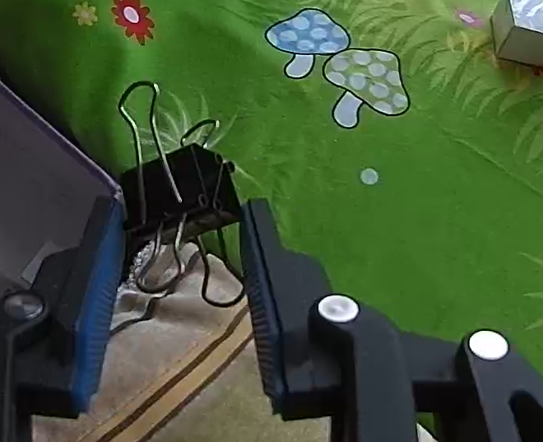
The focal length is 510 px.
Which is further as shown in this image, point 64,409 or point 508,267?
point 508,267

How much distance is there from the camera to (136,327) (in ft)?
0.669

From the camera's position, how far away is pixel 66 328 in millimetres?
75

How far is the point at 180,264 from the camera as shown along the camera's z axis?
0.242 metres

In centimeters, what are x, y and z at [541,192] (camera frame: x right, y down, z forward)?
(16.6, -0.6, 28.0)

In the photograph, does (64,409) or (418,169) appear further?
(418,169)

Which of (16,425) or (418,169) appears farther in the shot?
(418,169)

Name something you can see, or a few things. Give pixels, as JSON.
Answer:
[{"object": "black clip", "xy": [180, 185]}]

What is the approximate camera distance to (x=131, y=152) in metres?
0.268

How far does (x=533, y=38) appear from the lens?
0.294m

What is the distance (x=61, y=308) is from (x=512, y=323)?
241mm

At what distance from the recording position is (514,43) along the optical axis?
0.302 m

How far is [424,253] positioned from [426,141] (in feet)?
0.224

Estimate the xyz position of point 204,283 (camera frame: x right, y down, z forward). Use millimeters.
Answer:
(-30, 29, 230)

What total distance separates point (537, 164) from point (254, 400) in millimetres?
223

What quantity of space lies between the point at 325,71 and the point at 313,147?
0.055 meters

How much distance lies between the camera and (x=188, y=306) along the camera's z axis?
0.710ft

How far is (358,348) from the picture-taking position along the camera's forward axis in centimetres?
7.4
